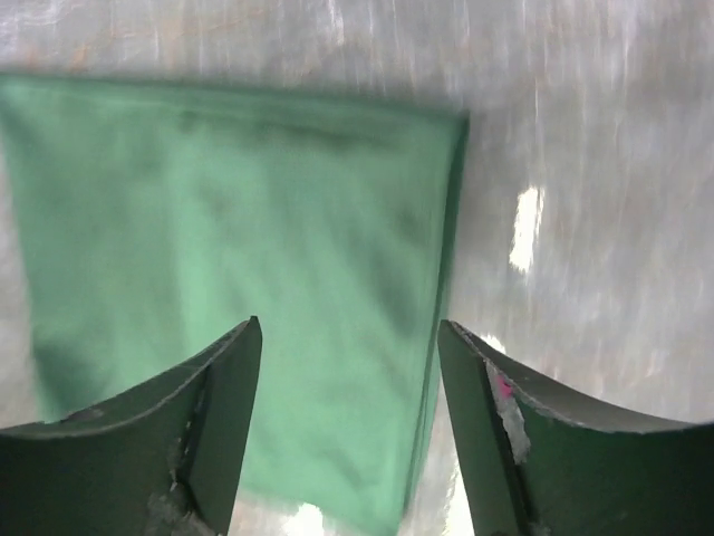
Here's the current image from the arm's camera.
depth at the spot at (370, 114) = 0.195 meters
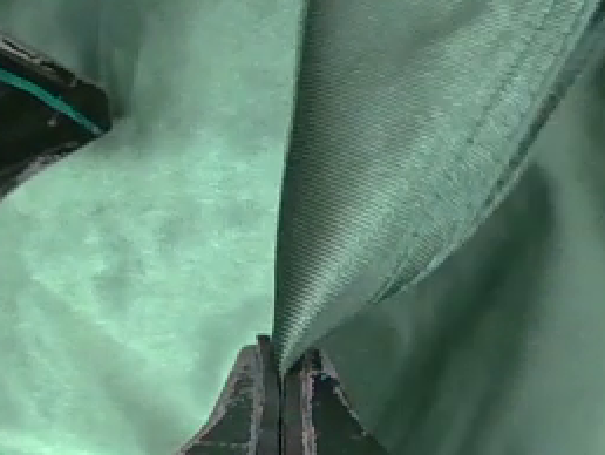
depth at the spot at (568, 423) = 0.221 meters
